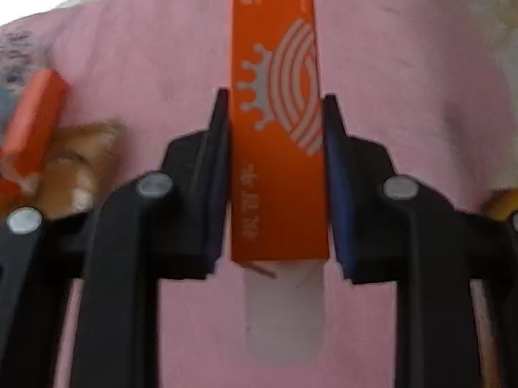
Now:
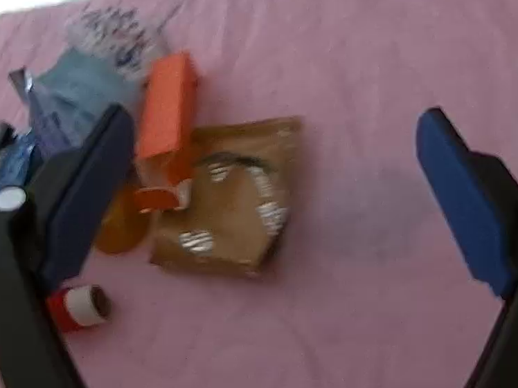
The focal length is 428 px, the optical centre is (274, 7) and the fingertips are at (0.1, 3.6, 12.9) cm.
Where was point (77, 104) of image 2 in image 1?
out of view
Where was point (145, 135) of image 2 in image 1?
[8, 140]
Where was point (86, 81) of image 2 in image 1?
out of view
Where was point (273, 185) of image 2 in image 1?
[86, 176]
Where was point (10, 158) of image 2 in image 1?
out of view
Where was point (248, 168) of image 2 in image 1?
[76, 162]
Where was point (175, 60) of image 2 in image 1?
[40, 75]
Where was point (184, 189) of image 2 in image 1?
[30, 180]
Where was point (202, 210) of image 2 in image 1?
[45, 195]
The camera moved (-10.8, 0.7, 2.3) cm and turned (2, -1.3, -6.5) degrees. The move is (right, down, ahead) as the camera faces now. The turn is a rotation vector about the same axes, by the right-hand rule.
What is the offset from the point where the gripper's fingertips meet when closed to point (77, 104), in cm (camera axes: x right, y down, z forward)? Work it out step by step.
Same point in image 1: out of view, so can't triangulate
Estimated depth ~ 21.6 cm
Right of the camera ~ -11.0 cm
Down from the camera ~ 5.4 cm
Offset = (right, down, depth) - fingertips = (-11.0, 5.4, 21.6) - (0.1, 3.6, 12.9) = (-11.1, 1.8, 8.7) cm
Between the fingers? no
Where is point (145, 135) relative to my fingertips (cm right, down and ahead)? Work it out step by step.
Same point in image 1: (8, 140)
Lens distortion: too large to triangulate
Estimated depth ~ 20.0 cm
Right of the camera ~ -6.5 cm
Down from the camera ~ 6.4 cm
Offset = (right, down, depth) - fingertips = (-6.5, 6.4, 20.0) - (0.1, 3.6, 12.9) = (-6.6, 2.8, 7.1) cm
Between the fingers? no
